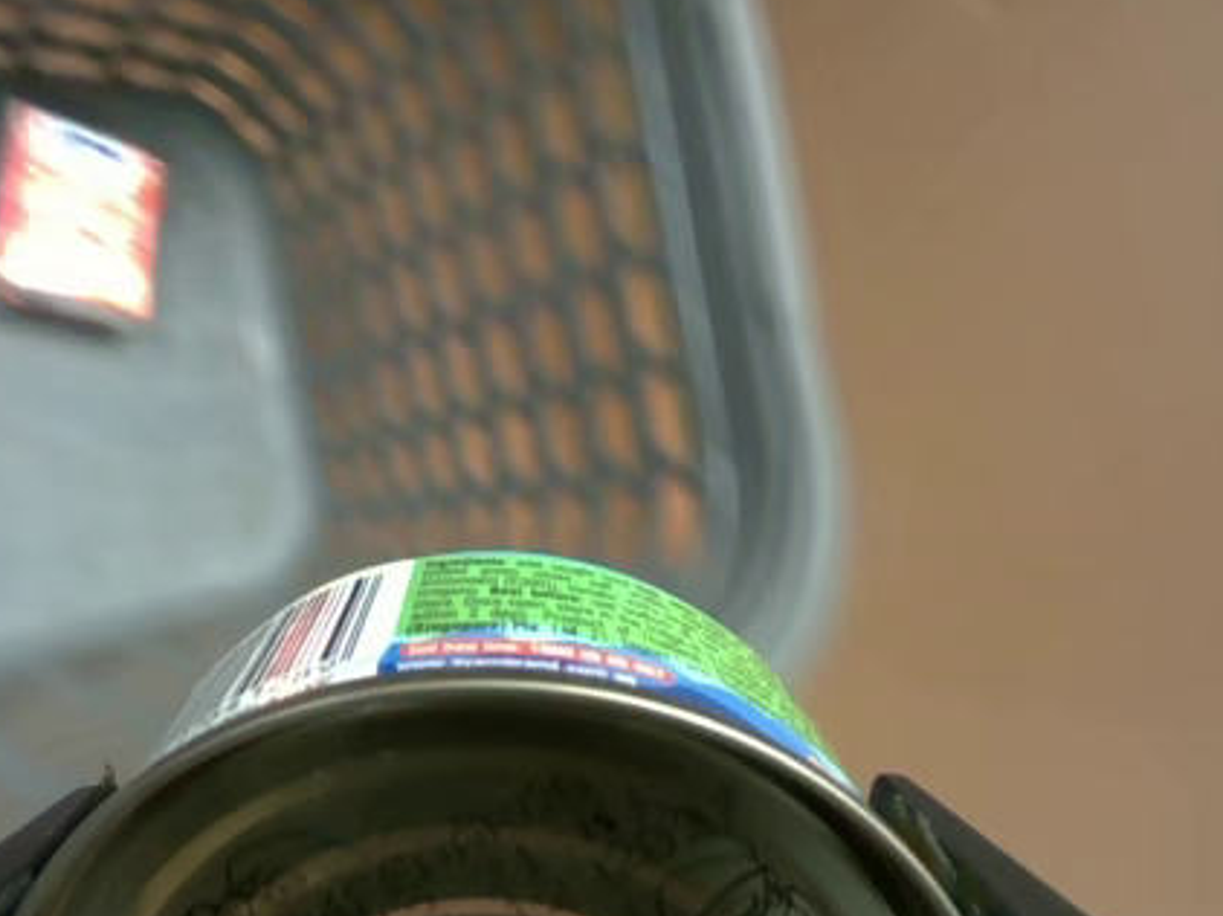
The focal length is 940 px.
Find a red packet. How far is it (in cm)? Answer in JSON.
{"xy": [82, 184], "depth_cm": 36.6}
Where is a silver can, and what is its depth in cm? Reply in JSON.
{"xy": [488, 807], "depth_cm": 6.6}
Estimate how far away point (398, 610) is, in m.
0.07
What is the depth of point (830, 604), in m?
0.27
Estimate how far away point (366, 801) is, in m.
0.07
